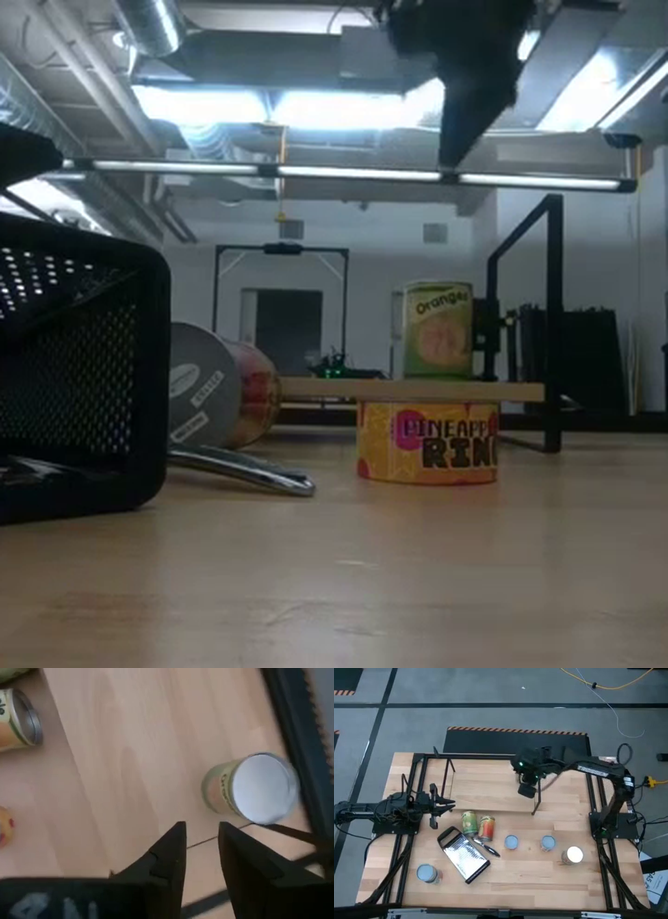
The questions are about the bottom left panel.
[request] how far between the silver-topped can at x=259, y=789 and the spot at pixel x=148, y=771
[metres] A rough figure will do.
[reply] approx. 0.14 m
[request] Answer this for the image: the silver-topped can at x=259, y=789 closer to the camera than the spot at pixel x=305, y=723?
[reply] yes
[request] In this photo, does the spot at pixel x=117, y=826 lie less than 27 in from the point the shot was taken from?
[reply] yes
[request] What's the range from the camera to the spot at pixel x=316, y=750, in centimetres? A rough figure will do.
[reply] approx. 36 cm
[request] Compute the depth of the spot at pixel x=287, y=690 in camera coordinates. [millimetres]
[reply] approx. 347 mm
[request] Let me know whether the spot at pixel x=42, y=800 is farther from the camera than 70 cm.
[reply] no
